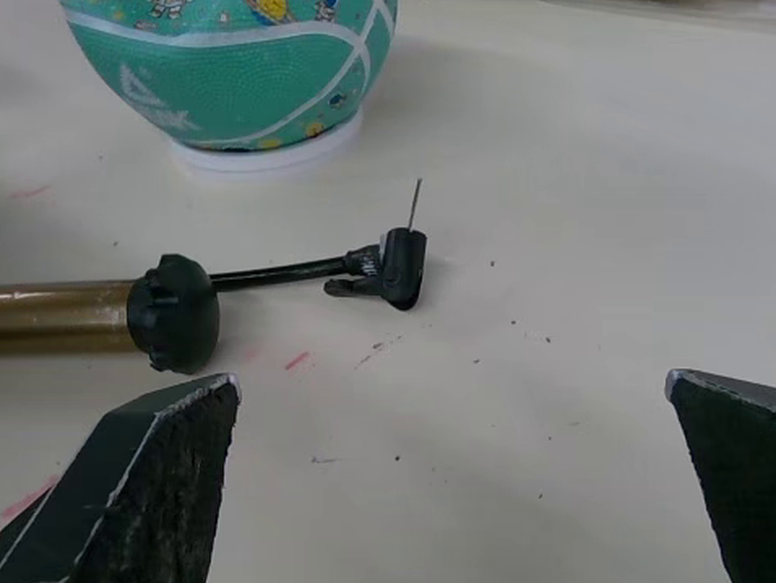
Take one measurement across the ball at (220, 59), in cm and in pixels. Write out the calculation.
Actual span ≈ 15.0 cm
Opposite edges: (88, 59), (383, 59)
Span in pixels = 383 - 88 = 295 px
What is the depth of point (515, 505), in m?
0.184
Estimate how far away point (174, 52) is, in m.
0.295
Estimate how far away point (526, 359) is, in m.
0.232
